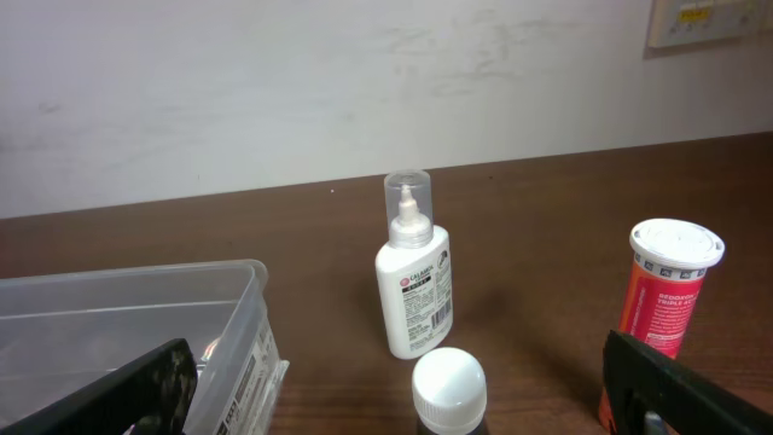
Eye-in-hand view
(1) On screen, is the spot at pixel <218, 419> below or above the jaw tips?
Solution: below
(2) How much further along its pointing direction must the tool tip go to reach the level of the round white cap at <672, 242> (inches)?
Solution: ~3.1 inches
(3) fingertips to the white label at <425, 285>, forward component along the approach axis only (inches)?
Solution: ~6.1 inches
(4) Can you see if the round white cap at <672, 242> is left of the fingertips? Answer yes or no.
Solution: no
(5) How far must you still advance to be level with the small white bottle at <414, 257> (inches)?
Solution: ~6.0 inches
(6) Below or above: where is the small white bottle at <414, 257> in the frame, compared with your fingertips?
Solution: above
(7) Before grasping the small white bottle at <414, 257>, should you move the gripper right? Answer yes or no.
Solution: yes
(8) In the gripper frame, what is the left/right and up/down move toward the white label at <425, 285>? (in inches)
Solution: right 1.1 inches; down 3.4 inches
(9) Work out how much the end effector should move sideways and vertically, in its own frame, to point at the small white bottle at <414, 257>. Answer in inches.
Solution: right 0.8 inches; down 2.4 inches
